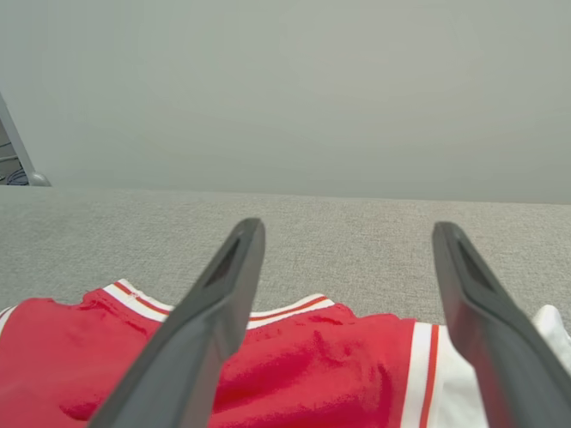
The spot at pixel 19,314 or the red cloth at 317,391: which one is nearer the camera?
the red cloth at 317,391
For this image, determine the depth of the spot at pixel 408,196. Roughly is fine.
67 centimeters
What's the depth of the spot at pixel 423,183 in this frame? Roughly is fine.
65 centimeters
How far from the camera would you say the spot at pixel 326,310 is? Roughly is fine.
28 centimeters
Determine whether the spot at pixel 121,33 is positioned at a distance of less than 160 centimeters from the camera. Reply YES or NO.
YES
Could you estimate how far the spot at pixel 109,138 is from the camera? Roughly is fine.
78 centimeters
